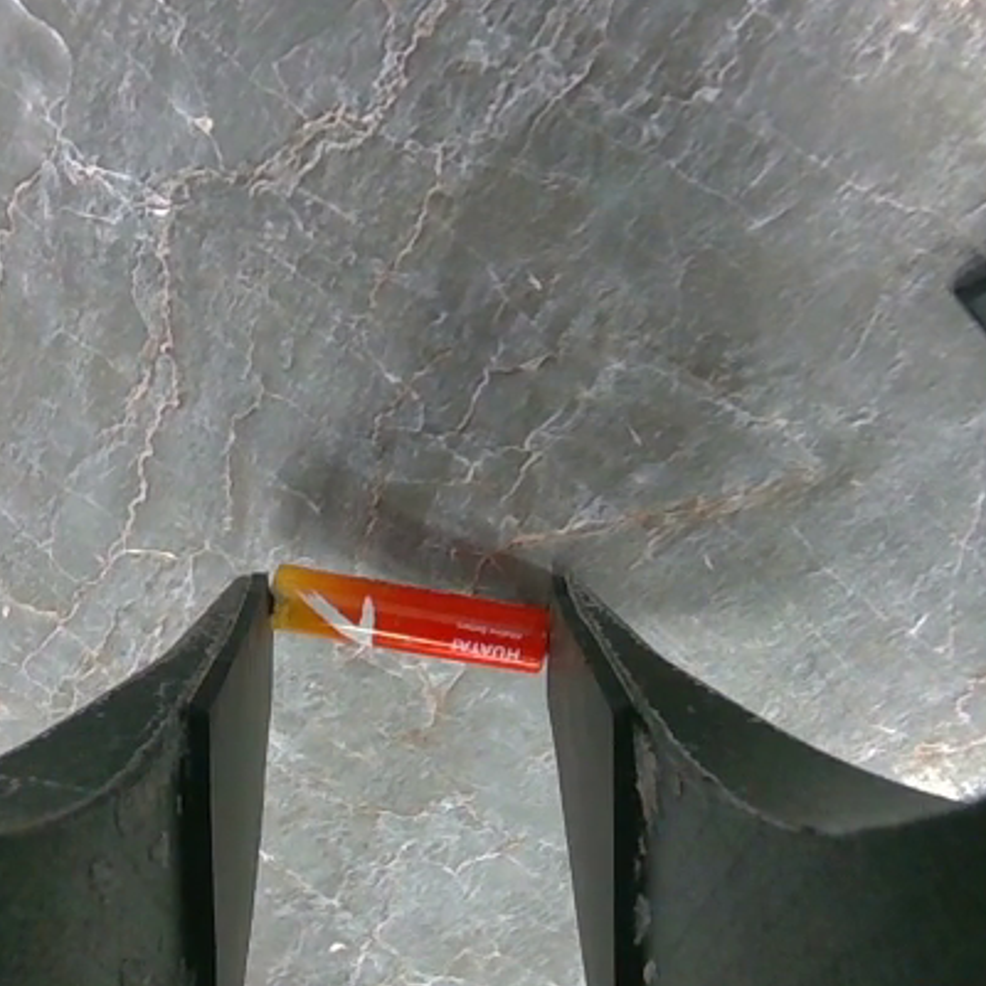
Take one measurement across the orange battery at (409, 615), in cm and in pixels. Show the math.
Physical size ≈ 1.0 cm
Edge pixels: (403, 650), (414, 587)
Apparent size = √((414 − 403)² + (650 − 587)²) = 64 px
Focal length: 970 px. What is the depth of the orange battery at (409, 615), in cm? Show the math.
Depth = focal length × physical size ÷ apparent size = 970 × 1.0 ÷ 64 = 15.2 cm
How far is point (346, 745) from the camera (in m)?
0.181
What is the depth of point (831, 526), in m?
0.134
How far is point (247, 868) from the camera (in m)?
0.119
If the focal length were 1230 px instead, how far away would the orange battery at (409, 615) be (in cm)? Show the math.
Depth = focal length × physical size ÷ apparent size = 1230 × 1.0 ÷ 64 = 19.2 cm
